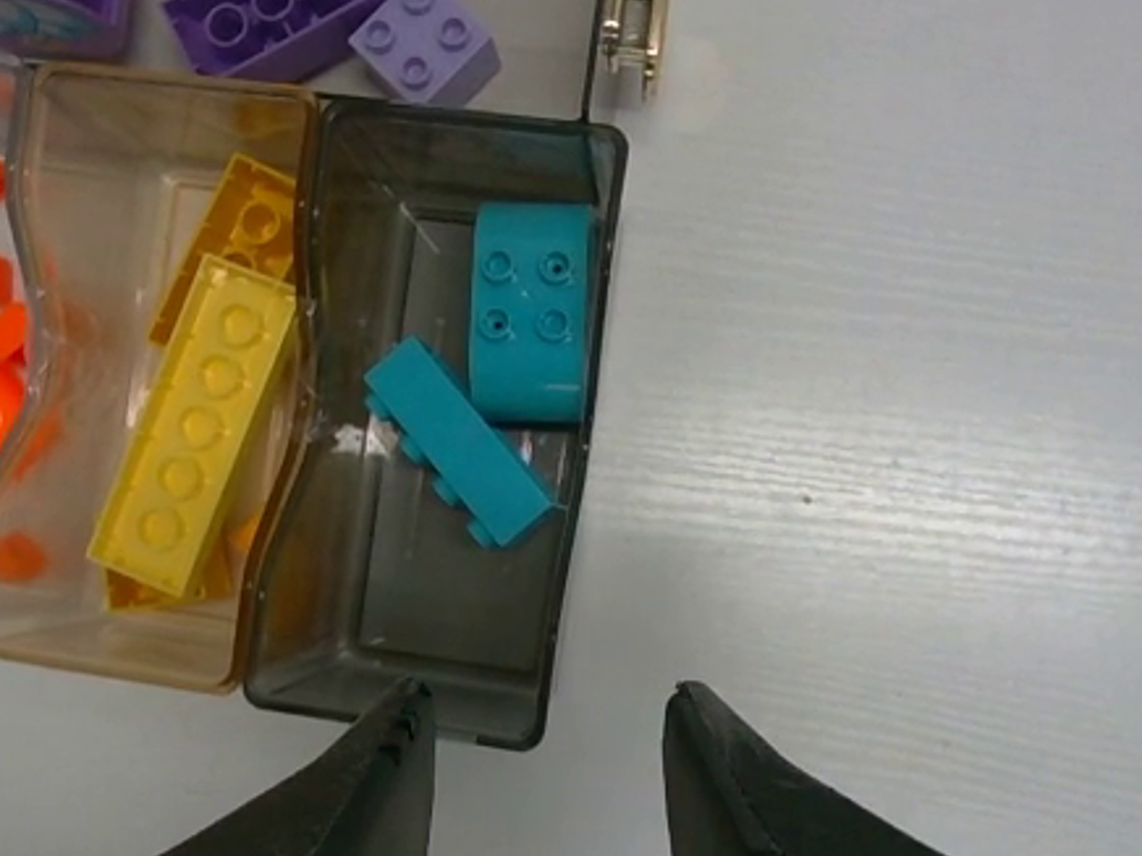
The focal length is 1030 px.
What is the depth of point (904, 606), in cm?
31.2
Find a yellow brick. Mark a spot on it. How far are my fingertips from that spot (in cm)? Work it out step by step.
Where the fingertips would meet: pixel (546, 705), depth ≈ 14.9 cm
Yellow brick: pixel (237, 333), depth ≈ 30.0 cm
Ahead = object depth − fingertip depth = 30.0 − 14.9 = 15.1 cm
Right of the fingertips ≈ -9.2 cm
Down from the fingertips ≈ -8.5 cm
Distance = √(ahead² + right² + down²) = √(15.1² + (-9.2)² + (-8.5)²) = 19.6 cm
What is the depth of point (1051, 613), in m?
0.308
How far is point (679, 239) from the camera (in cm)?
31.9
